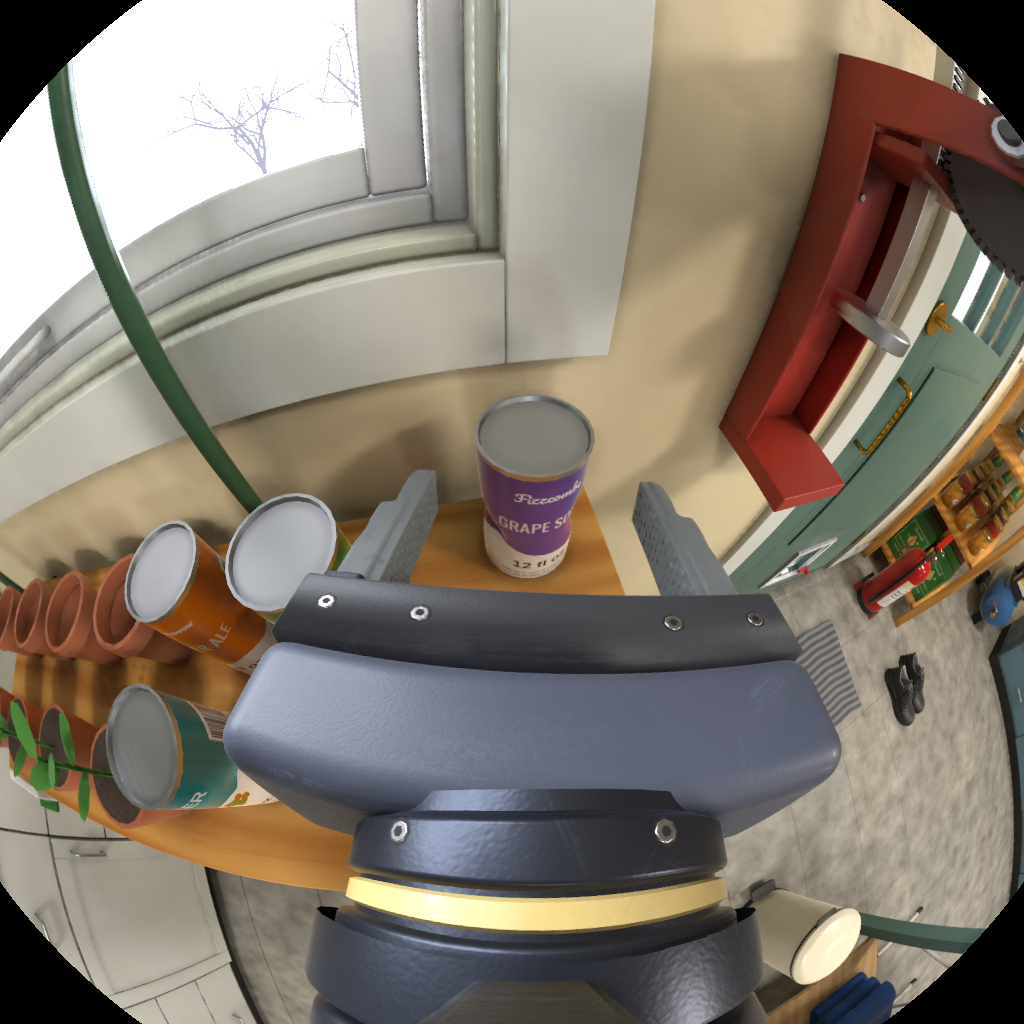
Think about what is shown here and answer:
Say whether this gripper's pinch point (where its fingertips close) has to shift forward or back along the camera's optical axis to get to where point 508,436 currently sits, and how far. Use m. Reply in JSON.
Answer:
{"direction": "forward", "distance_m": 0.041}

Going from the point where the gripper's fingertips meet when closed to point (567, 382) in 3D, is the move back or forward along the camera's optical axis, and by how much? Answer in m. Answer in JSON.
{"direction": "forward", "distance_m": 0.107}

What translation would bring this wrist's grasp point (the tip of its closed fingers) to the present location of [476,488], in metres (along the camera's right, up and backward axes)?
(-0.044, 0.015, -0.187)

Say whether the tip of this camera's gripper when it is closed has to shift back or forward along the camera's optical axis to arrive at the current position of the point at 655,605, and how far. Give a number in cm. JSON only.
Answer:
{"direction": "back", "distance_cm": 8.9}

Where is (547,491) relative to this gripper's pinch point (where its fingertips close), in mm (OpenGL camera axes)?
(7, 3, -32)

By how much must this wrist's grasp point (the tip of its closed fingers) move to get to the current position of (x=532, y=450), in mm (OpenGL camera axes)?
(0, 25, -35)

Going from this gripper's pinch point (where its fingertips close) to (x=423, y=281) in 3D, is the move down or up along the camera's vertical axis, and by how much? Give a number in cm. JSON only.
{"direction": "up", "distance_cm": 11.3}

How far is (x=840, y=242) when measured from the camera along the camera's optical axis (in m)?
0.141

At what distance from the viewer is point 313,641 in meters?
0.063

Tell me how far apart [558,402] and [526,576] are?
0.425 feet

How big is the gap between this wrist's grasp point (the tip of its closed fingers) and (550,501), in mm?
42

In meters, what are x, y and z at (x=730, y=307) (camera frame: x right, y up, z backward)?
(0.167, 0.157, -0.229)

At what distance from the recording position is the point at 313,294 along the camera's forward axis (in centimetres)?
15.7

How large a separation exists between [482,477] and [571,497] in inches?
2.02

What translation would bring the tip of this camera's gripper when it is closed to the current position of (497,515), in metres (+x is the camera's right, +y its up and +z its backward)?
(-0.019, -0.009, -0.063)

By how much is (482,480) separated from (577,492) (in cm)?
5.5

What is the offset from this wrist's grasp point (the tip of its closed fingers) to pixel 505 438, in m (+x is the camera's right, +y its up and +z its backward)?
(-0.014, 0.033, -0.040)

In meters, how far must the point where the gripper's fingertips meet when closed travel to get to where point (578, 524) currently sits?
0.158

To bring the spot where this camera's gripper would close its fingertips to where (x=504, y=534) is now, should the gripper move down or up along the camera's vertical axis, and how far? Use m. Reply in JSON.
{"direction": "down", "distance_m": 0.022}

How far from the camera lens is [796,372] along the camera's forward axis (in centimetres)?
28.5
